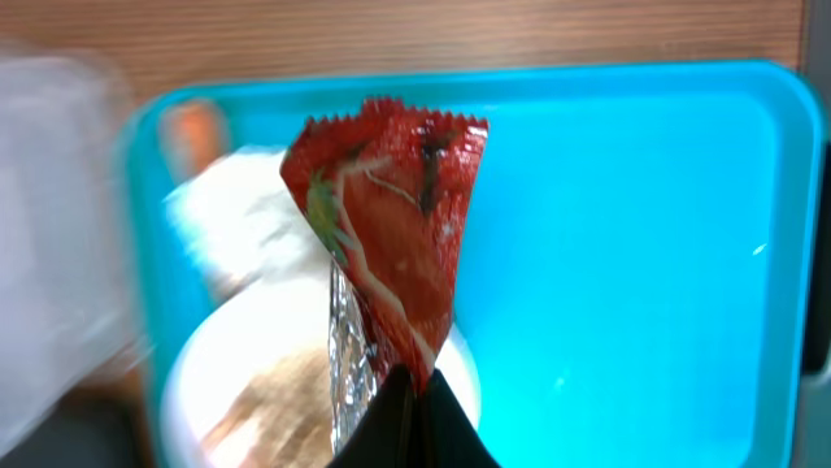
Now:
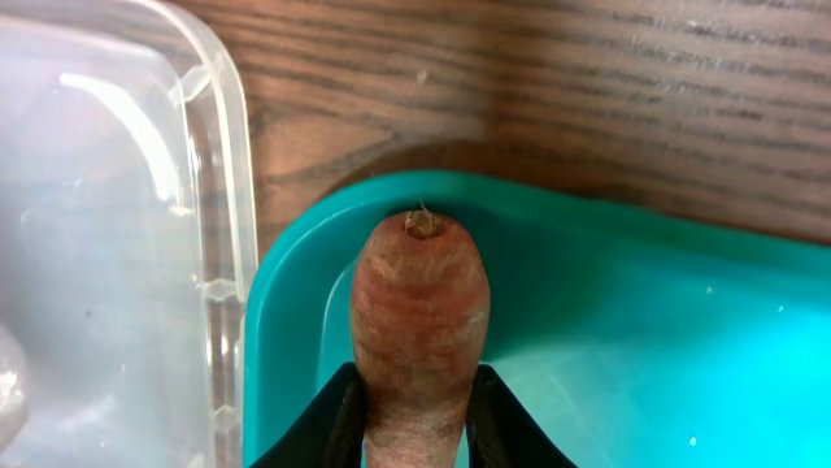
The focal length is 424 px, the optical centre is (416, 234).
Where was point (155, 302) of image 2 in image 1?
[92, 193]
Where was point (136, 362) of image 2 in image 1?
[84, 235]
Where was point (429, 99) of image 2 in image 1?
[195, 71]
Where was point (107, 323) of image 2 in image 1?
[64, 218]
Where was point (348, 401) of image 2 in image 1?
on the gripper
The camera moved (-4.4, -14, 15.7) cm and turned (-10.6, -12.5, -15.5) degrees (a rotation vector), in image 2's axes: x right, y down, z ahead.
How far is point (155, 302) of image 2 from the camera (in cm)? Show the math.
Same point in image 1: (92, 193)
Lens distortion: small
With the camera's turn undone = (92, 193) rotated by (10.6, 12.5, 15.5) degrees = (237, 54)
Disparity in y = 54 - 302 = -248 px
Pixels from centre = 54 - 234 = -180 px
Depth = (focal length × move down - pixels from centre × move ahead) / disparity = (424 × (-14) - (-180) × 15.7) / (-248) = (-5936 - (-2826)) / (-248) = -3110 / (-248) = 12.5 cm
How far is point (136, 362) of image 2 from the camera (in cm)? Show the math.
Same point in image 1: (84, 235)
Lens distortion: small
With the camera's turn undone = (84, 235) rotated by (10.6, 12.5, 15.5) degrees = (225, 92)
Disparity in y = 92 - 362 = -270 px
Pixels from centre = 92 - 234 = -142 px
Depth = (focal length × move down - pixels from centre × move ahead) / disparity = (424 × (-14) - (-142) × 15.7) / (-270) = (-5936 - (-2229.4)) / (-270) = -3706.6 / (-270) = 13.7 cm
